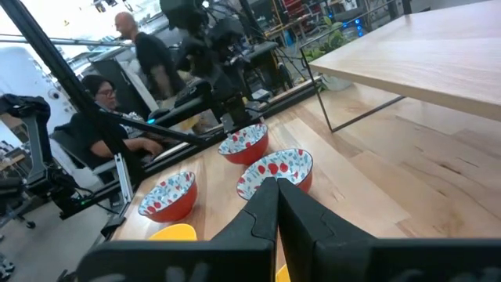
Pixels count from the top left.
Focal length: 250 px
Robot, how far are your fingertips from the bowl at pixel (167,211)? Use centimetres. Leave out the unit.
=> 37.8
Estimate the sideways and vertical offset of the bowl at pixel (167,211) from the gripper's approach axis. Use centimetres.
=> 15.6 to the left and 21.1 down
